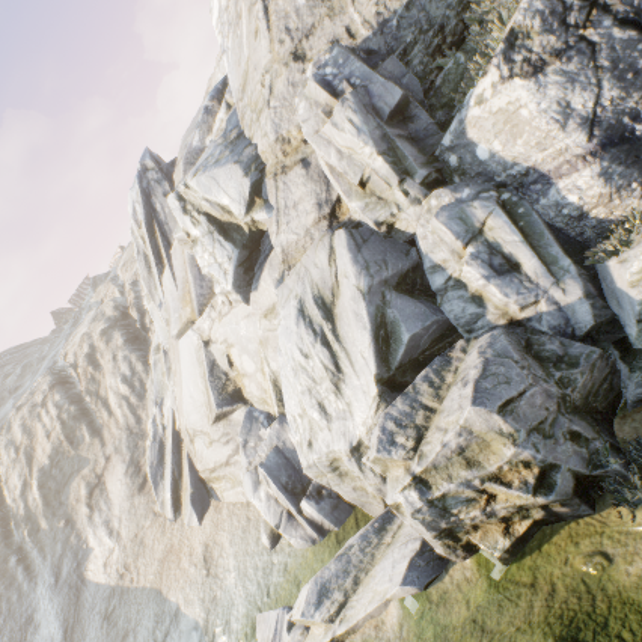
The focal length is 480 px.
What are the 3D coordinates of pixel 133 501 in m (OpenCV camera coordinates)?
(-9.95, 9.55, 23.85)

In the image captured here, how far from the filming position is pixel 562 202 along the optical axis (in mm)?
8870

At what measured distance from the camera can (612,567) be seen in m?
6.34

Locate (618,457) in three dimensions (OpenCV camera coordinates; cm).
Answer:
(424, 201, 729)

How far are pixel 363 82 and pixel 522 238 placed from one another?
186 inches

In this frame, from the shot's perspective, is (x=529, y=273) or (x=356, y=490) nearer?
(x=529, y=273)

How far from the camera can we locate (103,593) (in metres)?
21.3

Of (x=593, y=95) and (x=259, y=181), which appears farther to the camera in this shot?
(x=259, y=181)

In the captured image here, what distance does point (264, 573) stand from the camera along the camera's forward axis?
46.9ft

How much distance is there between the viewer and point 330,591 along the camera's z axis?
1059 centimetres

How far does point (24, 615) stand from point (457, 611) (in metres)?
26.6

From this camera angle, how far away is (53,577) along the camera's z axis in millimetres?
24243

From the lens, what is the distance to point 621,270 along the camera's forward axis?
7.70m

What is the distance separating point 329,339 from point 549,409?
18.1 ft

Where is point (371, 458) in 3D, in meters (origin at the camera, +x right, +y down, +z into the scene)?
(0.88, 2.56, 8.78)

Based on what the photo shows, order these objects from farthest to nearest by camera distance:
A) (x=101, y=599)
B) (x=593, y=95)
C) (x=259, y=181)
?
(x=101, y=599) > (x=259, y=181) > (x=593, y=95)

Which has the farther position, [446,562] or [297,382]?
[297,382]

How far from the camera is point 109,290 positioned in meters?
46.9

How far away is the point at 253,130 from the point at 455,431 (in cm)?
1195

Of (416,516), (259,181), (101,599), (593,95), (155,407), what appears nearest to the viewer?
(416,516)

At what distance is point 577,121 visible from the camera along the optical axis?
8.53 m

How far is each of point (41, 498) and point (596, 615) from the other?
1286 inches

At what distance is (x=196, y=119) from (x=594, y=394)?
1810 cm
